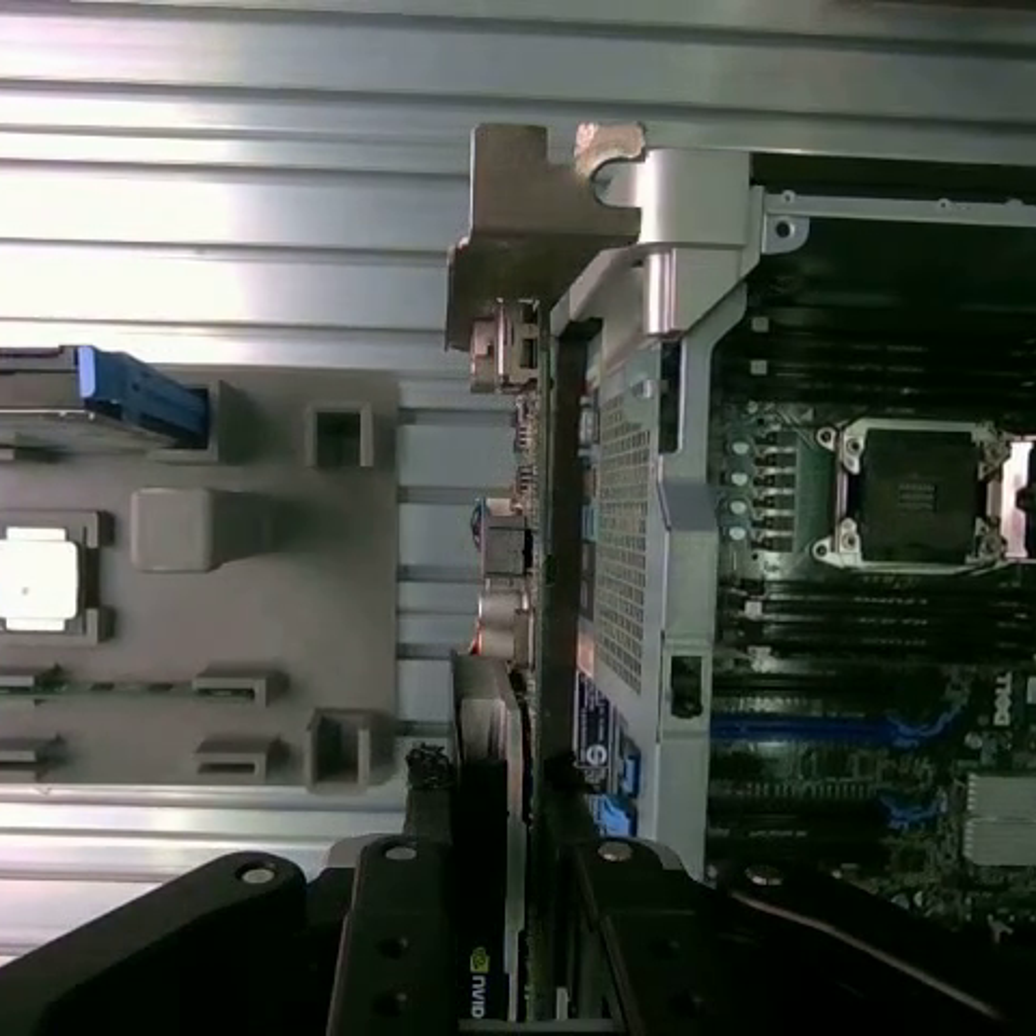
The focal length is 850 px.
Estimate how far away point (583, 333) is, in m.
0.399
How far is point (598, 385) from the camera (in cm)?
38.1
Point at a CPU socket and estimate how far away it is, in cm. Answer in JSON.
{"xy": [914, 480], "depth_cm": 41.5}
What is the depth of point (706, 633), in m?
0.266
